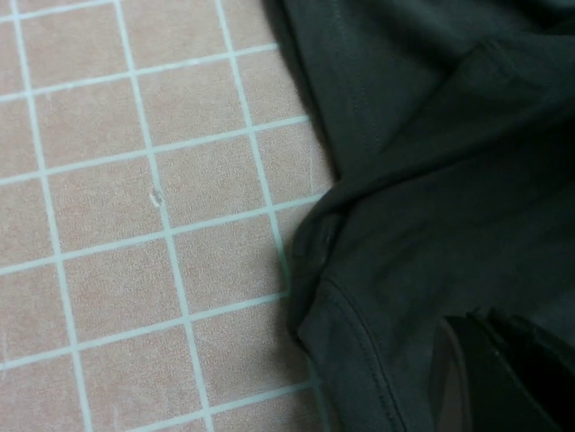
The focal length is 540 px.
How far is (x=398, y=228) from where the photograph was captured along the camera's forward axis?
24.6cm

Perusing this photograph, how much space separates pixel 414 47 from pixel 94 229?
0.570 ft

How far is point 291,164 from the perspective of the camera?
0.25m

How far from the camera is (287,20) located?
10.50 inches

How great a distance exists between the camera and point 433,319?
234 mm

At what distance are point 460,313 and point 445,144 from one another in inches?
3.00

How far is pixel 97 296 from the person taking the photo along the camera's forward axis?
0.23m

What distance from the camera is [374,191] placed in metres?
0.25

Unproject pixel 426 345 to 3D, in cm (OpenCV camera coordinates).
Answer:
(5.9, 5.5, 23.1)

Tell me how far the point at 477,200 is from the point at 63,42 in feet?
0.68

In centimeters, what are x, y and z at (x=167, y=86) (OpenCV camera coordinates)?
(-5.6, -6.1, 25.4)

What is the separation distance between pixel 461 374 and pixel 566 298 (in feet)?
0.57

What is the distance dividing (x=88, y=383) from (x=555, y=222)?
0.715ft

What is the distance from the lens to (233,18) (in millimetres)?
265

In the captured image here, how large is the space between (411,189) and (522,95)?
0.219 ft

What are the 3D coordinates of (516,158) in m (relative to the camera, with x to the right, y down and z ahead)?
(0.107, -0.027, 0.258)

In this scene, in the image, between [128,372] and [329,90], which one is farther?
[329,90]

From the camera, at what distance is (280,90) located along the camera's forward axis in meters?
0.26

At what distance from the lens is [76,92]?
250 millimetres

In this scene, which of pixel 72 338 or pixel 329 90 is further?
pixel 329 90
